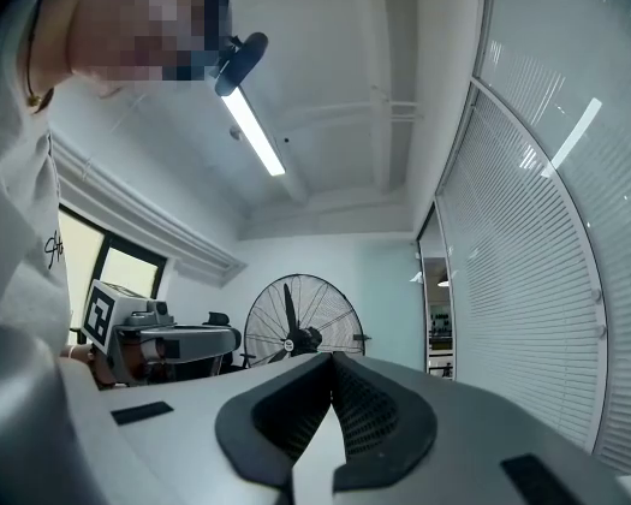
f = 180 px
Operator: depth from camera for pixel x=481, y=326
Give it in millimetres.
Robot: 764 mm
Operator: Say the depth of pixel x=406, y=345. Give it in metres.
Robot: 1.904 m
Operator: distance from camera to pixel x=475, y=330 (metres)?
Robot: 0.822 m
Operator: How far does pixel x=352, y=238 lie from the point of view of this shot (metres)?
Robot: 2.682 m
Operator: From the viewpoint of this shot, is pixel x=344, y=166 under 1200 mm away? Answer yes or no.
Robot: no
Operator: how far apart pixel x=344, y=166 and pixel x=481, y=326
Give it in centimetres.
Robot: 271.7 cm
